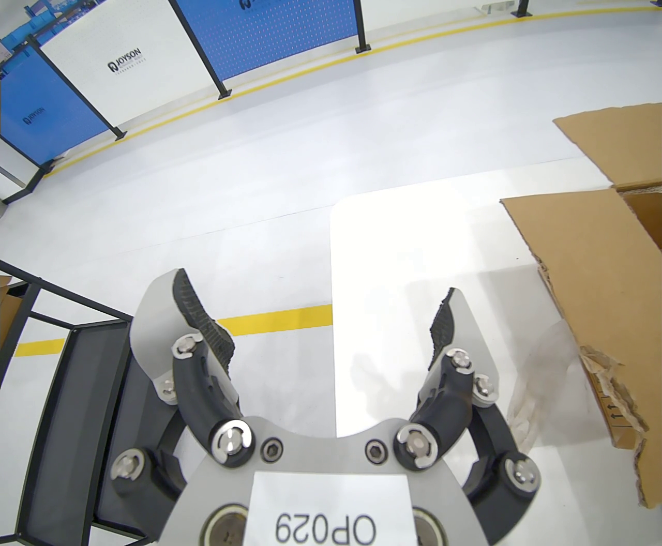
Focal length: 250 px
1. The point at (303, 354) is how far from the camera?
40.9 inches
2. Where along the depth axis is the point at (88, 109), counting from the camera?
95.2 inches
3. What depth does the camera see the black rack at pixel (78, 389) at?
32.0 inches
4. Who's closer to the camera, the point at (322, 378) or the point at (314, 218)?
the point at (322, 378)
5. Could you estimate how far the point at (411, 352) is from the camera?
13.4 inches
6. What's the camera's distance to the point at (450, 18)?
77.8 inches
7. How much distance separates the camera from the point at (331, 371)?
38.7 inches
8. Using depth, how far is the point at (303, 354) from the black rack at pixel (78, 389)?
32.2 inches
